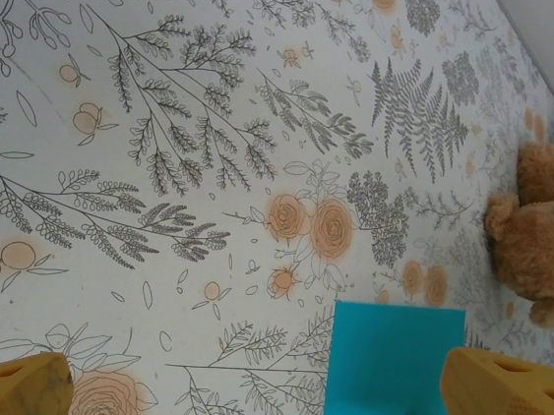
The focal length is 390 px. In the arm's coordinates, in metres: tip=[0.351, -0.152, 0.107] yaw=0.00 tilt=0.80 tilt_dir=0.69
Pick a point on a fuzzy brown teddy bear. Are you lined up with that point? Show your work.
Fuzzy brown teddy bear: pixel (525, 224)
Going straight down, the gripper lands at: (117, 312)
Error right in the image ≈ 0.383 m
Error up in the image ≈ 0.039 m
Image right, in the arm's axes = (cos(yaw), sin(yaw)) = (cos(0.00), sin(0.00)) = (1.000, 0.000)
Image up, in the arm's axes = (-sin(yaw), cos(yaw)) = (0.000, 1.000)
Move = error right × image right + error up × image up = 0.383 × (1.000, 0.000) + 0.039 × (0.000, 1.000) = (0.383, 0.039) m
Target = tip + move = (0.351, -0.152) + (0.383, 0.039) = (0.734, -0.113) m
Length of the move = √(0.383² + 0.039²) = 0.385 m
Lined up (within 0.02 m)? 0.385 ≥ 0.02, so no
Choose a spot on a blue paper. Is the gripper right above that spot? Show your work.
Blue paper: pixel (388, 348)
Going straight down, the gripper lands at: (117, 312)
Error right in the image ≈ 0.206 m
Error up in the image ≈ -0.055 m
Image right, in the arm's axes = (cos(yaw), sin(yaw)) = (cos(0.00), sin(0.00)) = (1.000, 0.000)
Image up, in the arm's axes = (-sin(yaw), cos(yaw)) = (0.000, 1.000)
Move = error right × image right + error up × image up = 0.206 × (1.000, 0.000) + (-0.055) × (0.000, 1.000) = (0.206, -0.055) m
Target = tip + move = (0.351, -0.152) + (0.206, -0.055) = (0.557, -0.207) m
Length of the move = √(0.206² + (-0.055)²) = 0.213 m
Lined up (within 0.02 m)? 0.213 ≥ 0.02, so no
